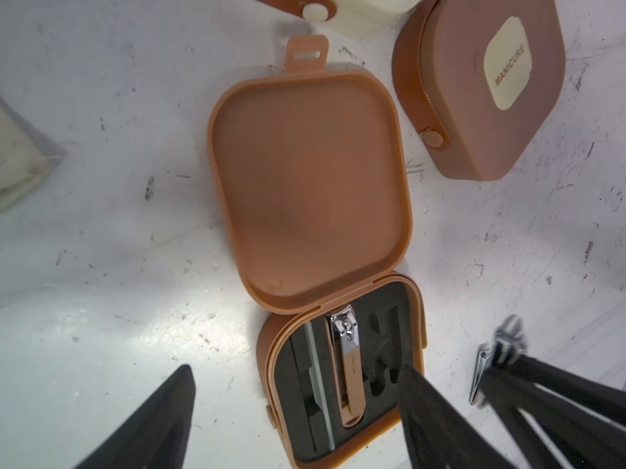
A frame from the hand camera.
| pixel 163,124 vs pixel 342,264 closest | Pixel 163,124 |
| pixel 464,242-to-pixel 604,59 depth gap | 4 centimetres |
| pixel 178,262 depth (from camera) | 12 centimetres |
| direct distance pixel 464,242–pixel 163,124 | 22 centimetres |
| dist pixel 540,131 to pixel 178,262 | 30 centimetres |
